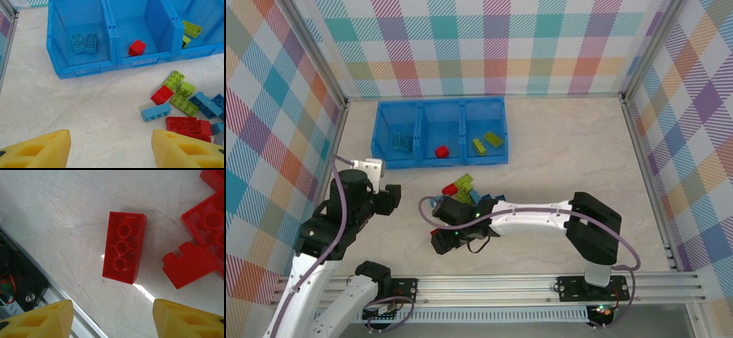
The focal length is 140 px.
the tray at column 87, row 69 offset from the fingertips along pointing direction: 10.2 inches.
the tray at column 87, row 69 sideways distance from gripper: 2.3 inches to the left.
